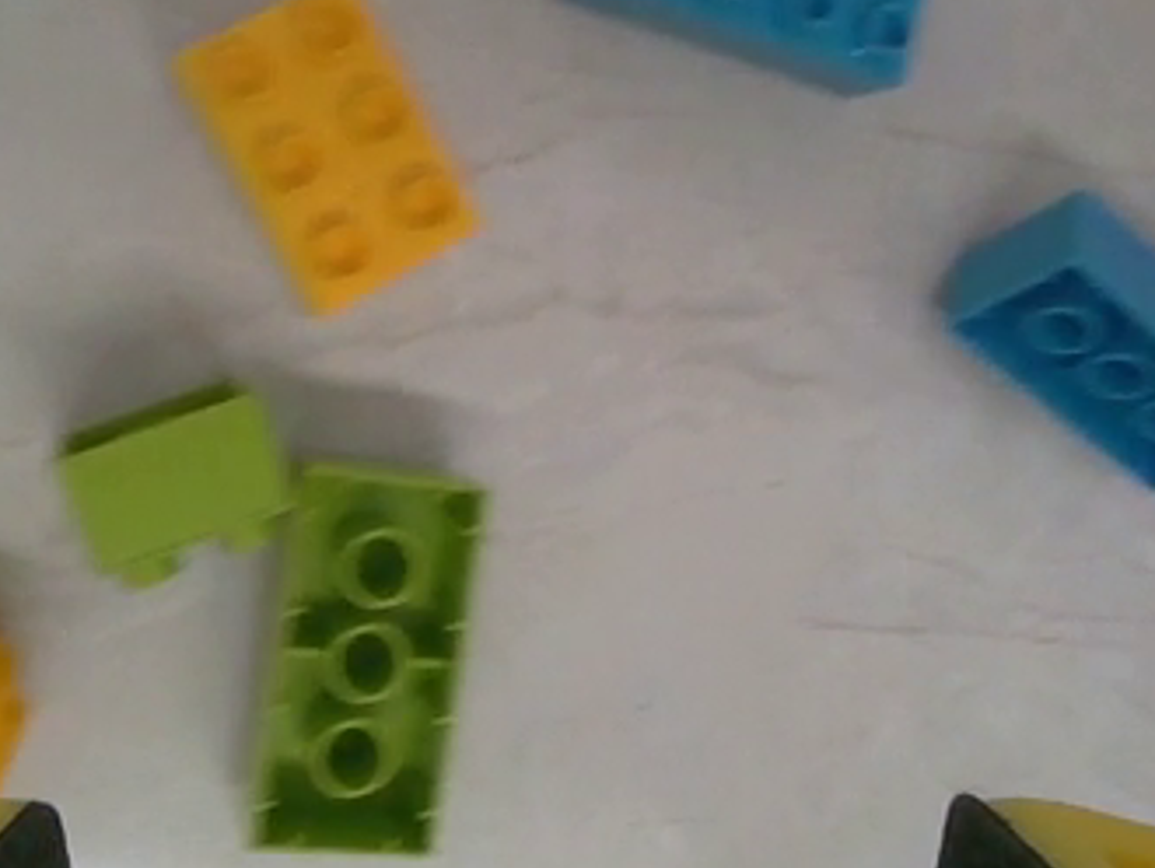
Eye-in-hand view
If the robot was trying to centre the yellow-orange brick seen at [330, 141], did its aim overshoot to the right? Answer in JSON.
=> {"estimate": "yes"}
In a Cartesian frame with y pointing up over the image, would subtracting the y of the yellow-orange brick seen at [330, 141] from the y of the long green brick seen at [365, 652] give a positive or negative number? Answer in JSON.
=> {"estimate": "negative"}
